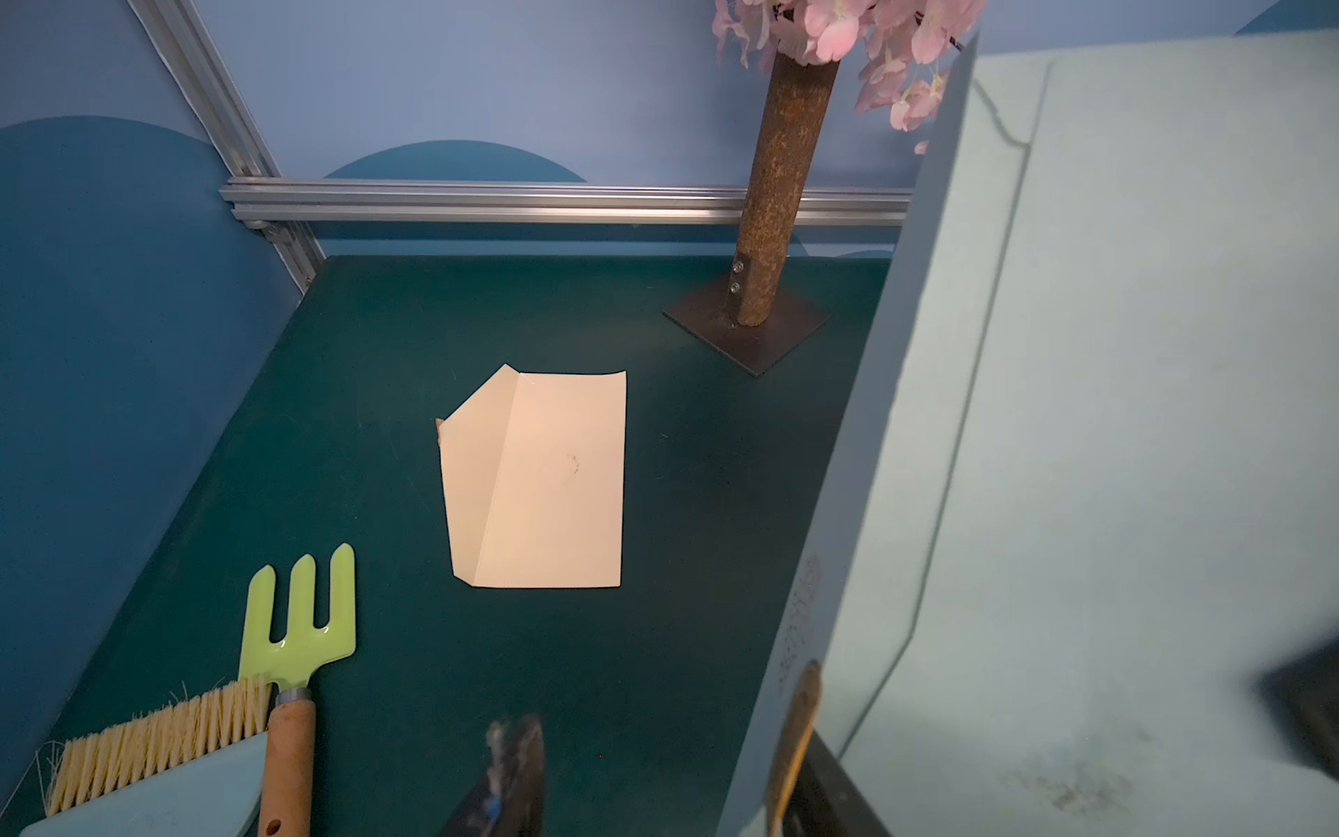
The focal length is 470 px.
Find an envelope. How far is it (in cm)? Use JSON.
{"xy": [532, 440], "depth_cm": 42.1}
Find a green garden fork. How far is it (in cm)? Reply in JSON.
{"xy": [286, 660], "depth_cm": 31.0}
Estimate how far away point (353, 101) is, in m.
0.466
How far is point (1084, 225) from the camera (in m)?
0.104
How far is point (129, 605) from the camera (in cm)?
33.1
